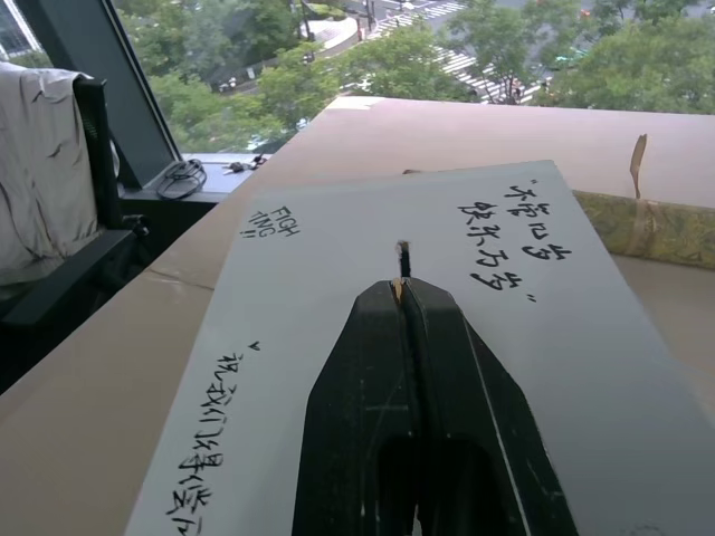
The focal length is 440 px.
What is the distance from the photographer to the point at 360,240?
0.137 metres

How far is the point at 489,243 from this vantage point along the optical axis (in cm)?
12.7

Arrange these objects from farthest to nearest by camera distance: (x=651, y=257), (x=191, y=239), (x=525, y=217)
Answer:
1. (x=191, y=239)
2. (x=651, y=257)
3. (x=525, y=217)

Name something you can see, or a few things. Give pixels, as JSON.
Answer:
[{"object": "white box", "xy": [336, 314]}]

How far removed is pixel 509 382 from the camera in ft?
0.214

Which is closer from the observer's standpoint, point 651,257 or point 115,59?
point 651,257

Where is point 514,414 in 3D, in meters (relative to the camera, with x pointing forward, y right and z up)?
(0.060, 0.022, -0.020)

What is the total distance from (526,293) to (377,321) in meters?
0.053

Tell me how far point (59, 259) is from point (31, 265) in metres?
0.051

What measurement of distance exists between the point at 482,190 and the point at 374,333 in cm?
9.1

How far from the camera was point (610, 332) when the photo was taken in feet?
0.326

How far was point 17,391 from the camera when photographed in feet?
1.001

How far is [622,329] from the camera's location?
0.099m

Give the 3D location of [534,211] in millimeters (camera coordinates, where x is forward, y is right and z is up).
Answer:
(135, 56, 17)

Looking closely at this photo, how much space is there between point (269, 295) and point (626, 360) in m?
0.090

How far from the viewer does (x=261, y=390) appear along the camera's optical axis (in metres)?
0.104

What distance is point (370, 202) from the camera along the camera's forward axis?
15.2 cm

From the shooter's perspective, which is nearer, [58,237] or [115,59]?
[58,237]
